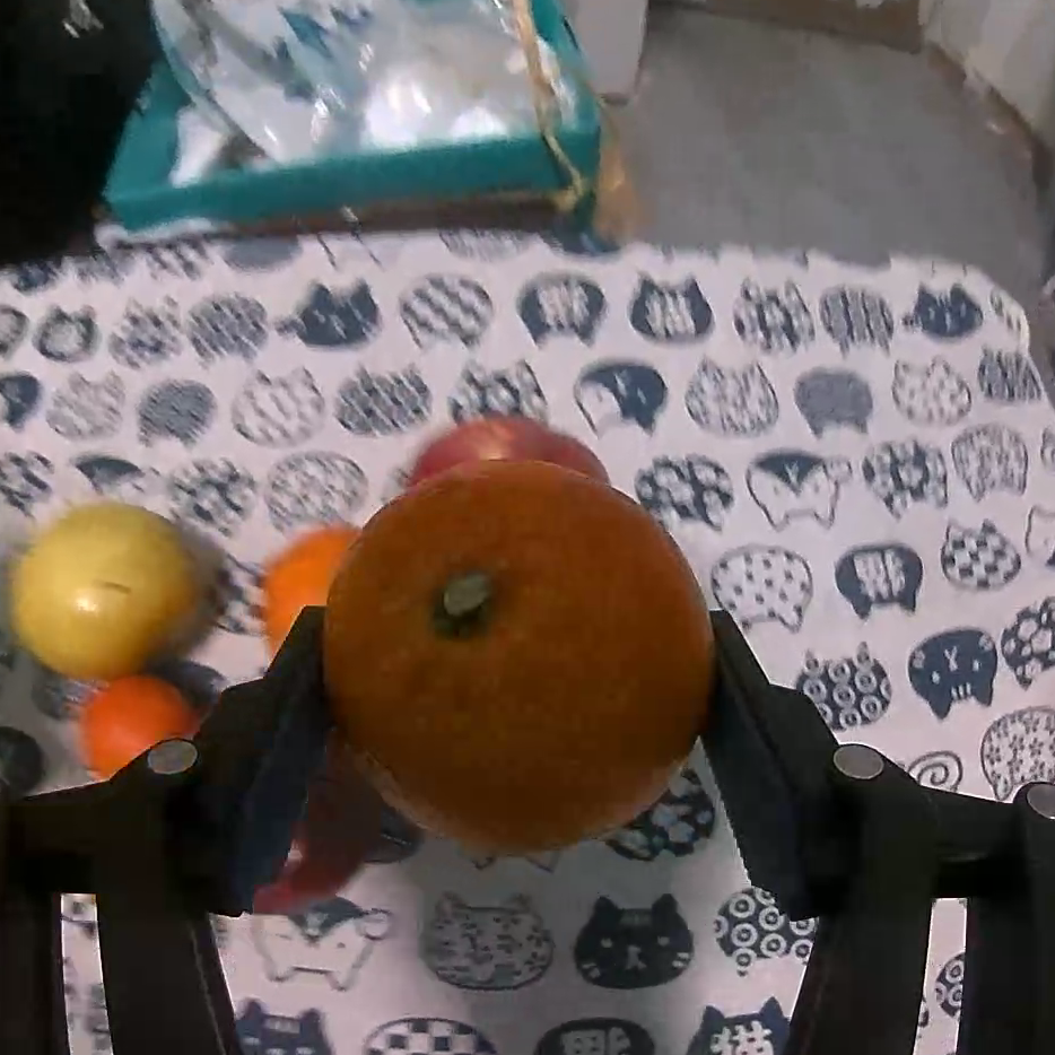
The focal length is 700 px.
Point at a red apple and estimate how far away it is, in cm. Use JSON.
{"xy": [484, 439], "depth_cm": 23.6}
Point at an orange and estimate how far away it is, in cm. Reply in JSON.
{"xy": [515, 624], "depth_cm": 9.0}
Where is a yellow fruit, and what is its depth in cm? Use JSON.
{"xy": [106, 583], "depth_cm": 20.1}
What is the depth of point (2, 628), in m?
0.238
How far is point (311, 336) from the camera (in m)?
0.313
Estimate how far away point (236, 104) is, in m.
0.445
